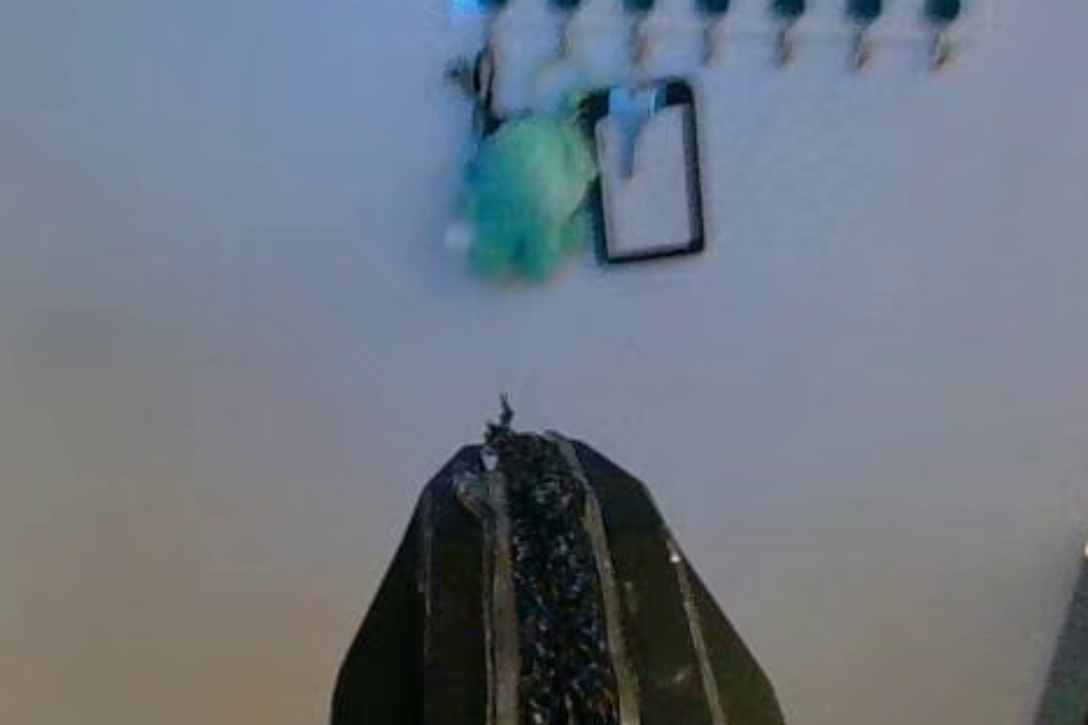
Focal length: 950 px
The z-distance from the camera to the soft teal plush charm is 19in.
